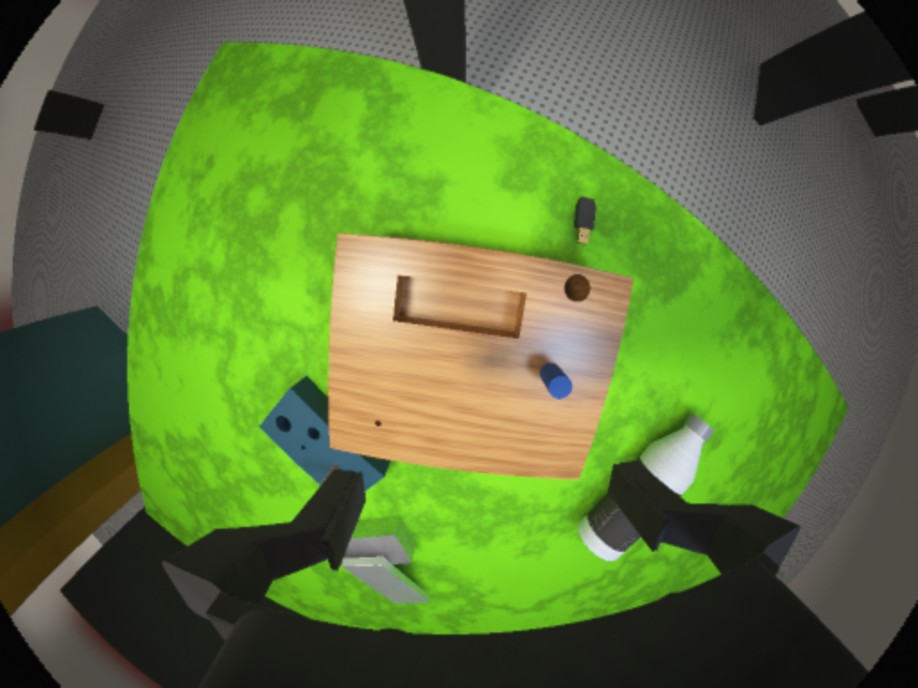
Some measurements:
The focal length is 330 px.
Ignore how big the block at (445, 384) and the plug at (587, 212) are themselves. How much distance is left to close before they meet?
About 2.1 centimeters.
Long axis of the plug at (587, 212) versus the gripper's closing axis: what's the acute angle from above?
About 83°.
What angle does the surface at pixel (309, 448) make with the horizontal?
About 1°.
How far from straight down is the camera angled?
About 14°.
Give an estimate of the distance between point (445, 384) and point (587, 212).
About 16.6 centimeters.
